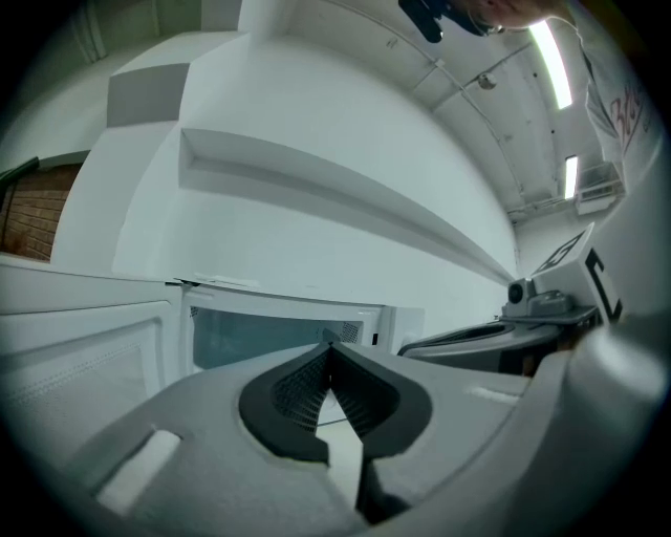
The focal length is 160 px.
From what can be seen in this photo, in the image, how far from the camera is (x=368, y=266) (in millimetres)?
723

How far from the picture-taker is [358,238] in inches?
28.17

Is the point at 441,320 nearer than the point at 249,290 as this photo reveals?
No

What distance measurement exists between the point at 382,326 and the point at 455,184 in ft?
4.480

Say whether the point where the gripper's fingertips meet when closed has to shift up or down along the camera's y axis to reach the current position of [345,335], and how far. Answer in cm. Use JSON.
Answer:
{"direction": "down", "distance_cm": 9.8}

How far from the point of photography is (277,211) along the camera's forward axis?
577 mm

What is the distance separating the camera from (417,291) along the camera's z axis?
0.856 m

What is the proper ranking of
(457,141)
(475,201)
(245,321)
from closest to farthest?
(245,321) < (475,201) < (457,141)

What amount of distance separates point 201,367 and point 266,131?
703 mm

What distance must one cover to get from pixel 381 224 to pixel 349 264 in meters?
0.292

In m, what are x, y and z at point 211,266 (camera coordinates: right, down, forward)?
(-0.417, 0.003, 0.461)

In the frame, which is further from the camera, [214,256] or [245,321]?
[214,256]

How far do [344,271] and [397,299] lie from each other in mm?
346

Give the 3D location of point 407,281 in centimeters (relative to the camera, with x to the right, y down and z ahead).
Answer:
(40.7, 8.6, 82.5)

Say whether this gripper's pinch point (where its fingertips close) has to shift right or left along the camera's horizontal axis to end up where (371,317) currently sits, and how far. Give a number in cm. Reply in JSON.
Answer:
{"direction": "right", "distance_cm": 6.4}

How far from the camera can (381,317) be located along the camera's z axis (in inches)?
11.54

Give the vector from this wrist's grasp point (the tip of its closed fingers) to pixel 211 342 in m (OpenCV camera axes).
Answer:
(-0.329, 0.147, 0.220)

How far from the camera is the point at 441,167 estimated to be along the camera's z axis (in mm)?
925

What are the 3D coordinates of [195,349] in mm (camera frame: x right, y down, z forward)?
(-276, 168, 234)

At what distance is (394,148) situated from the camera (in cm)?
69.3

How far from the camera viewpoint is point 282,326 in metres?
0.462

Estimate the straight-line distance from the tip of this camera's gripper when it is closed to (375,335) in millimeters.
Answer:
209

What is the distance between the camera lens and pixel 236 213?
51.3 cm

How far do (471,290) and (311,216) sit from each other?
1562mm

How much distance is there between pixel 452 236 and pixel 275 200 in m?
1.160

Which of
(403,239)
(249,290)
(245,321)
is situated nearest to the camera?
(249,290)
